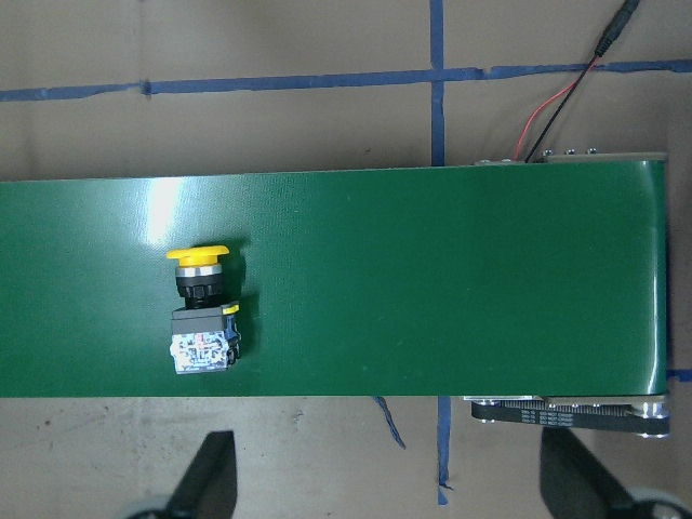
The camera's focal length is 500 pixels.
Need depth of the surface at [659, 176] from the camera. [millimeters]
322 mm
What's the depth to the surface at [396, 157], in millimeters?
400 mm
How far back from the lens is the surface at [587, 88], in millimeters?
390 mm
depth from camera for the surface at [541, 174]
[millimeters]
326 mm
